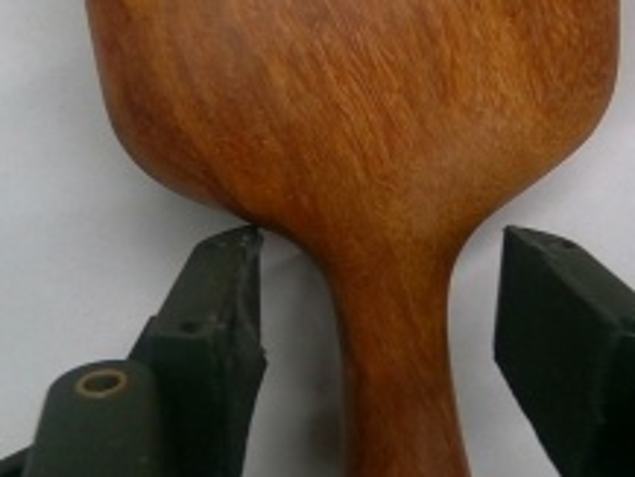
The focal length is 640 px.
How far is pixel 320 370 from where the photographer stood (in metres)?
0.12

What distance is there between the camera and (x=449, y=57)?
8.2cm

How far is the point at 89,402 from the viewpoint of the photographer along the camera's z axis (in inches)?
2.55

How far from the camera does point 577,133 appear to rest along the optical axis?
9.0 cm

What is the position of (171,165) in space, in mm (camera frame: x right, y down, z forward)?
(-20, -10, 86)

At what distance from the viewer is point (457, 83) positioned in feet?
0.27

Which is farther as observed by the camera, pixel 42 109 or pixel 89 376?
pixel 42 109

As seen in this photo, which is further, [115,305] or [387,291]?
[115,305]

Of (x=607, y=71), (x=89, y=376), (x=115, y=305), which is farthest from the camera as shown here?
(x=115, y=305)

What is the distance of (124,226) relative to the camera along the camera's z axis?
4.95 inches

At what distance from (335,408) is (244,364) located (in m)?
0.04

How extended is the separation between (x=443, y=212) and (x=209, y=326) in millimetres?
35

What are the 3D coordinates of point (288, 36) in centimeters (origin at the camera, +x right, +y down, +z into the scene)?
(-0.4, -2.5, 8.1)

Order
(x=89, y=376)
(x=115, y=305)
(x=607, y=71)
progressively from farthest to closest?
1. (x=115, y=305)
2. (x=607, y=71)
3. (x=89, y=376)

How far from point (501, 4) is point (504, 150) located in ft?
0.06

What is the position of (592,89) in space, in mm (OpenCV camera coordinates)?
(38, -20, 88)

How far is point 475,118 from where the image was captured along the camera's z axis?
0.08 meters

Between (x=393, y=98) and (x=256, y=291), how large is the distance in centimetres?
3.6

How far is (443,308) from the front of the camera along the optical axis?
9.0 cm

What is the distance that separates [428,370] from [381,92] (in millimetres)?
38

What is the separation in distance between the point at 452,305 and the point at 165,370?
7.3cm

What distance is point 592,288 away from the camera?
79 millimetres

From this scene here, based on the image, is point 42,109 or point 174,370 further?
point 42,109
